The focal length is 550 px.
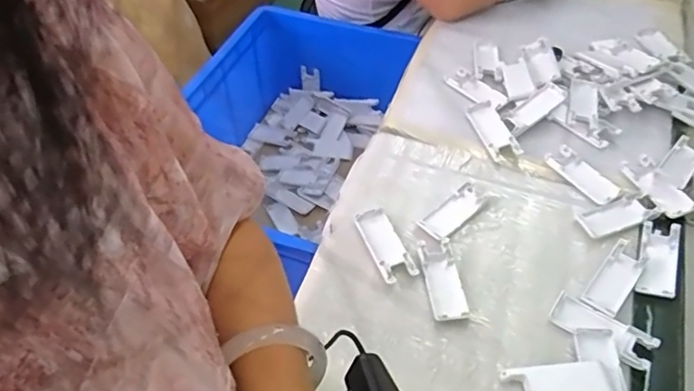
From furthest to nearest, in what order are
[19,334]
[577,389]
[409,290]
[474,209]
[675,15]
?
[675,15]
[474,209]
[409,290]
[577,389]
[19,334]

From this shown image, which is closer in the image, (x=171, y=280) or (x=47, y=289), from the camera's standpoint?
(x=47, y=289)

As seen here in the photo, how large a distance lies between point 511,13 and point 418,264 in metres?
0.56

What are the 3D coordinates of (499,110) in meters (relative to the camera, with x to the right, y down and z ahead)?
(0.221, -0.122, 0.802)

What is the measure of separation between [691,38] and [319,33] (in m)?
0.65

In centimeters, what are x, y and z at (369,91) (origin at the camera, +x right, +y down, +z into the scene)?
(4.7, -21.3, 114.0)

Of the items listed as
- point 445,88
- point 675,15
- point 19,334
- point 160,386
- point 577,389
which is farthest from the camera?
point 675,15

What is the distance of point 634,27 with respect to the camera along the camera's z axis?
931mm

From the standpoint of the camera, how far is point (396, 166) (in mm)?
753

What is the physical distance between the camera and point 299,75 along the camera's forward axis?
1.17 metres

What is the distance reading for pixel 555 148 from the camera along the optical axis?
0.76 m

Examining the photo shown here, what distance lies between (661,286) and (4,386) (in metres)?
0.64

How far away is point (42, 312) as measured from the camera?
0.20 m

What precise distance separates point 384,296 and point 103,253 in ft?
1.44

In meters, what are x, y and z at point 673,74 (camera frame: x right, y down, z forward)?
(0.486, -0.180, 0.825)

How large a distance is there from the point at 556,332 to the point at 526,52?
47.1cm

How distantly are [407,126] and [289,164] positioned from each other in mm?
376

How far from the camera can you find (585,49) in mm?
880

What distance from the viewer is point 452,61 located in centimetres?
87.5

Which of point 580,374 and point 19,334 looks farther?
point 580,374

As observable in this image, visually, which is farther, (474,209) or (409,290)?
(474,209)

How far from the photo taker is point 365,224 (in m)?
0.68

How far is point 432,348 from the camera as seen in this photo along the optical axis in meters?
0.58
